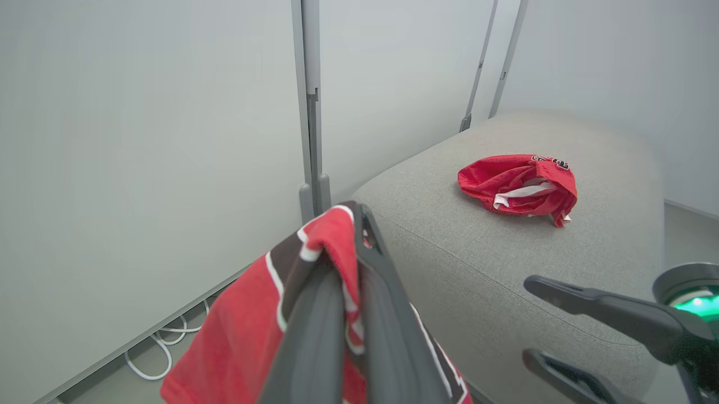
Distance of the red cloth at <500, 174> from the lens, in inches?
18.6 in
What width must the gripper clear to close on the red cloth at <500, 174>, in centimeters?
10.3 cm
